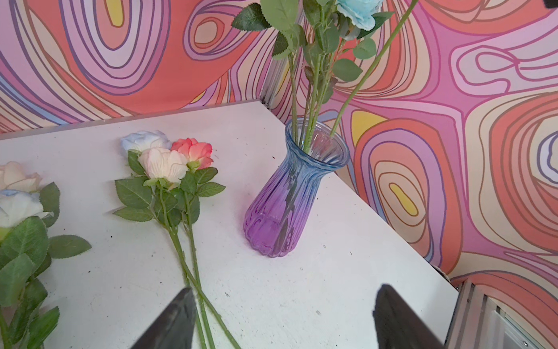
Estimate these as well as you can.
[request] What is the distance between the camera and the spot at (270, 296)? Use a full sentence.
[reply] Relative to the camera, the spot at (270, 296) sits at a depth of 438 millimetres.
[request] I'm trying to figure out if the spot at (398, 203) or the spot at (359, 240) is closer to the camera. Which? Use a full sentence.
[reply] Between the spot at (398, 203) and the spot at (359, 240), the one more in the foreground is the spot at (359, 240).
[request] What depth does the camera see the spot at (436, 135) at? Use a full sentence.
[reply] The spot at (436, 135) appears at a camera distance of 593 millimetres.
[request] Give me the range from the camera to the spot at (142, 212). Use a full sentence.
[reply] From the viewpoint of this photo, the spot at (142, 212) is 423 millimetres away.
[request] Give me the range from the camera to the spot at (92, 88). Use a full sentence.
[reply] Relative to the camera, the spot at (92, 88) sits at a depth of 531 millimetres.
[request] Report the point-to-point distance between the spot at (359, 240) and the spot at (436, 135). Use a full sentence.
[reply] The spot at (359, 240) and the spot at (436, 135) are 282 millimetres apart.
